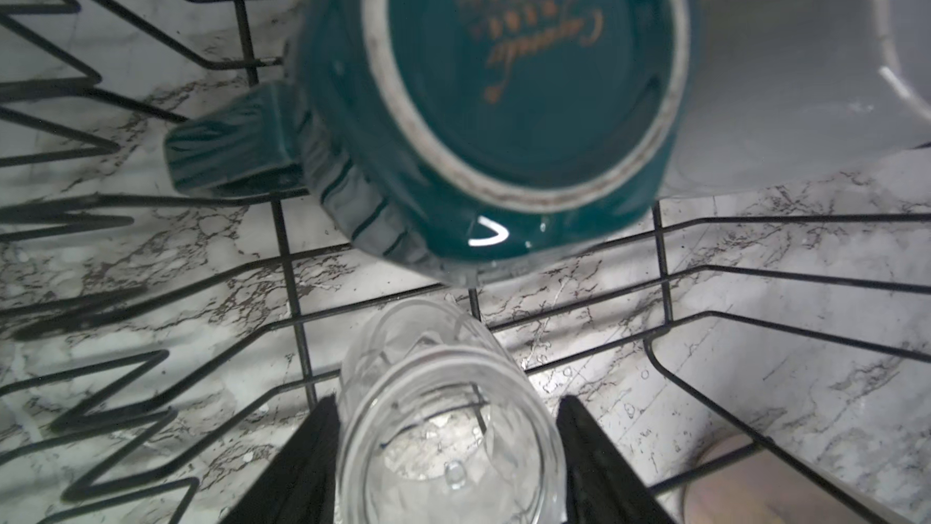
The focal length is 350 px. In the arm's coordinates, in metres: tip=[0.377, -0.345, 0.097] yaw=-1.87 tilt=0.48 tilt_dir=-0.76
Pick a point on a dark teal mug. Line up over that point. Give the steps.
Dark teal mug: pixel (497, 58)
Spot straight below the gripper: (398, 315)
Offset right in the image ≈ -0.002 m
Offset up in the image ≈ 0.072 m
Image right, in the arm's axes = (cos(yaw), sin(yaw)) = (cos(-1.87), sin(-1.87)) = (-0.295, -0.956)
Image up, in the arm's axes = (-sin(yaw), cos(yaw)) = (0.956, -0.295)
Move = offset right × image right + offset up × image up = -0.002 × (-0.295, -0.956) + 0.072 × (0.956, -0.295) = (0.069, -0.019) m
Goal = tip + move = (0.377, -0.345) + (0.069, -0.019) = (0.446, -0.364) m
Distance to move = √(0.069² + (-0.019)²) = 0.072 m
Lined up before moving (within 0.02 m)? 0.072 ≥ 0.02, so no
